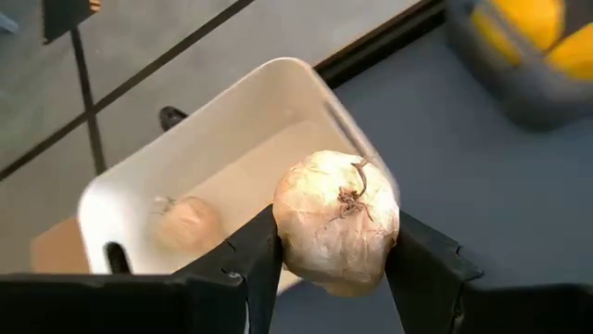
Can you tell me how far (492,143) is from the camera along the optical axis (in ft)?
0.752

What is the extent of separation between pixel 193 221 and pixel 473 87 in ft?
0.821

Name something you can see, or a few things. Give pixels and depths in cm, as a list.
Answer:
- whitish garlic bulb (334,199): 8.8 cm
- white basket (176,176): 24.8 cm

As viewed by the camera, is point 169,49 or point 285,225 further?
point 169,49

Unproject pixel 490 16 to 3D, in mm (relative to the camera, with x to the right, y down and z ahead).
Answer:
(123, -99, 191)

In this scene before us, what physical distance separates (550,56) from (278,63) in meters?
0.181

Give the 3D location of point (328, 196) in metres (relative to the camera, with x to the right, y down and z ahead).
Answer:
(0.009, 0.007, 0.088)

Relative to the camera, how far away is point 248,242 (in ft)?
0.248

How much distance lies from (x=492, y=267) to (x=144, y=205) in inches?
9.92

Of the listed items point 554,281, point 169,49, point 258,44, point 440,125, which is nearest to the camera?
point 554,281

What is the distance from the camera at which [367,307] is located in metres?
0.230

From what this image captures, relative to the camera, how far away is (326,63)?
277 millimetres

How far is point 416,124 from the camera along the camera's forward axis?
0.827 ft

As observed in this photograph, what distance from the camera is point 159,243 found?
24.0 centimetres

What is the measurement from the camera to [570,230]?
20.0 centimetres

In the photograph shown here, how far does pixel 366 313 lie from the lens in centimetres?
23.0

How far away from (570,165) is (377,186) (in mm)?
204

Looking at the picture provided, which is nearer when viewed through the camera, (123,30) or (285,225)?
(285,225)
